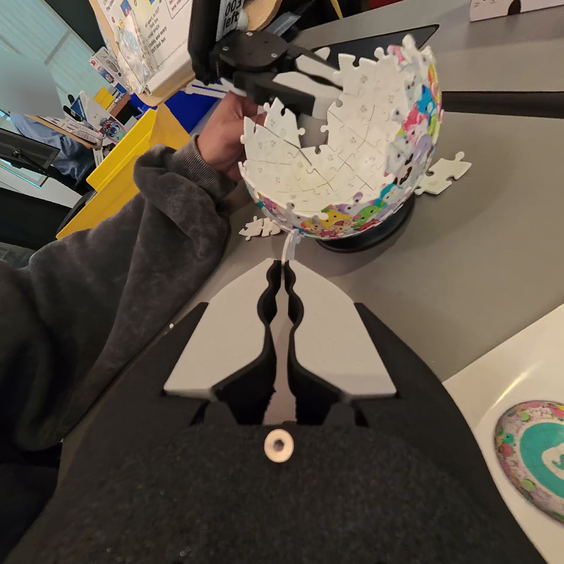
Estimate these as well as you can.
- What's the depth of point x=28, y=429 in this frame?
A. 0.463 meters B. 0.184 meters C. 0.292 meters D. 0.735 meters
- C
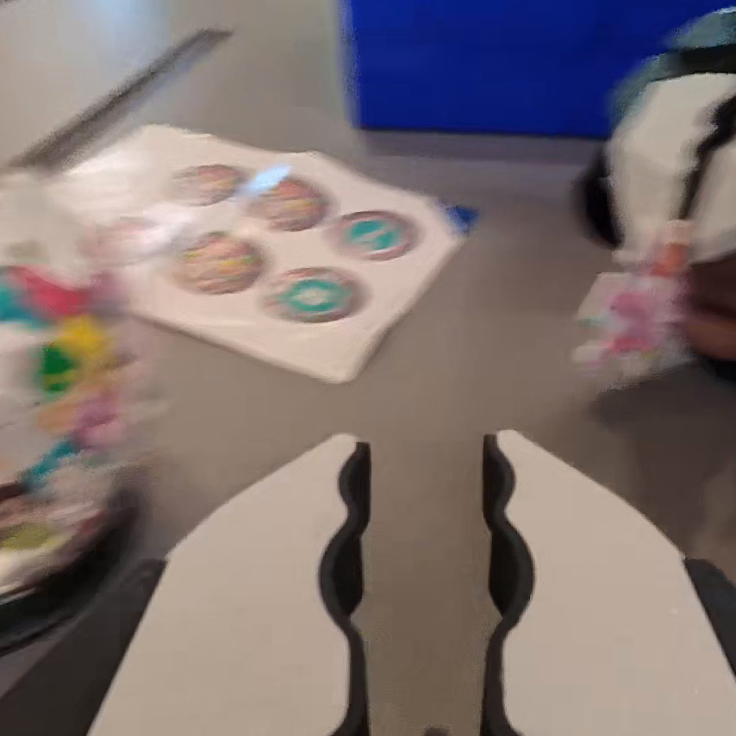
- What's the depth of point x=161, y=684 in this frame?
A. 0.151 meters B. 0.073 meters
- B
